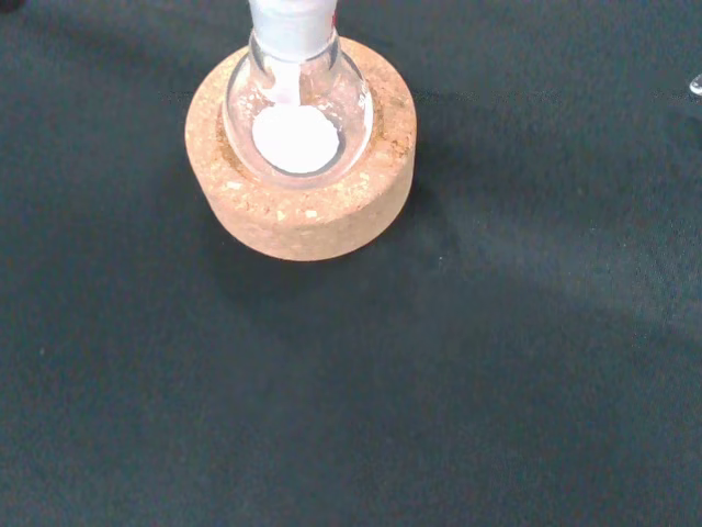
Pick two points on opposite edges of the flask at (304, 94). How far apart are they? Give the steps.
Physical size ≈ 4.7 cm
Endpoints: (226, 94), (371, 94)
Size in the image = 371 - 226 = 145 px
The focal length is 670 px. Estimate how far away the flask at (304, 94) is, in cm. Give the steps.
Distance = focal length × physical size / size in the image = 670 × 4.7 / 145 = 21.7 cm
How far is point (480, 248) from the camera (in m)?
0.24
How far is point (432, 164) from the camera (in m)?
0.25
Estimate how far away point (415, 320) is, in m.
0.23
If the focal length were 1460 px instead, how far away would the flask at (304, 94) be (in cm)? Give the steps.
Distance = focal length × physical size / size in the image = 1460 × 4.7 / 145 = 47.3 cm
